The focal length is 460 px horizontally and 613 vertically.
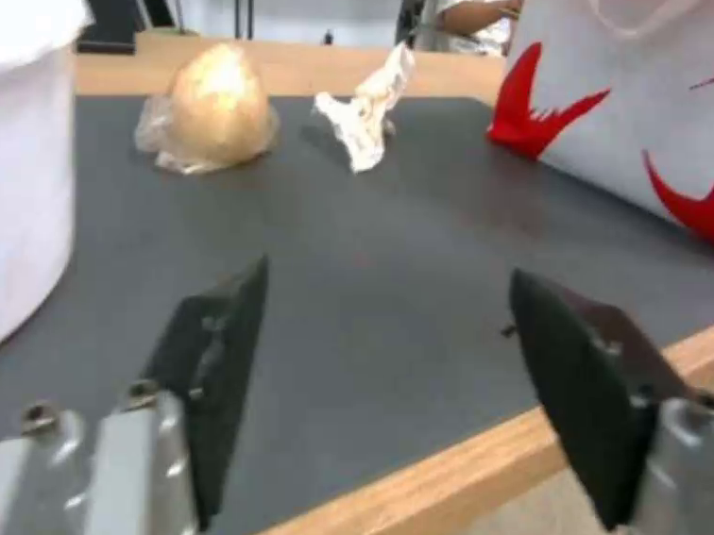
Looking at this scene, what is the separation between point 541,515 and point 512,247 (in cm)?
99.9

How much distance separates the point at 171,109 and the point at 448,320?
224 millimetres

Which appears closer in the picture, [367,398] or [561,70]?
[367,398]

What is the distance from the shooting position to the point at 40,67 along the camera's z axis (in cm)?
16.5

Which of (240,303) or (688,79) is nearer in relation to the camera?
(240,303)

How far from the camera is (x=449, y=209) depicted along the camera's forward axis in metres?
0.36

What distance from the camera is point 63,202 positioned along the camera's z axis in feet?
0.69

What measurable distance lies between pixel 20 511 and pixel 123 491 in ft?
0.05

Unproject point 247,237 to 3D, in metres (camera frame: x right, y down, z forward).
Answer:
(-0.066, -0.014, 0.279)

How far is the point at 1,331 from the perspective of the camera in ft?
0.59

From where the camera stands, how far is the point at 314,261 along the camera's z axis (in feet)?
0.89

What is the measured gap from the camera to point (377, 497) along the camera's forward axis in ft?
0.55

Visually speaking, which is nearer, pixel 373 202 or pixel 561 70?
pixel 373 202

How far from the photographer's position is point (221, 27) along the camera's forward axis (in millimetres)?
2752

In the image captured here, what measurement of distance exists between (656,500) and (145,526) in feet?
0.27

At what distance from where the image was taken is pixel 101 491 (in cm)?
6.4

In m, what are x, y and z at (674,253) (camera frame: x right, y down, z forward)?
(0.252, -0.008, 0.365)
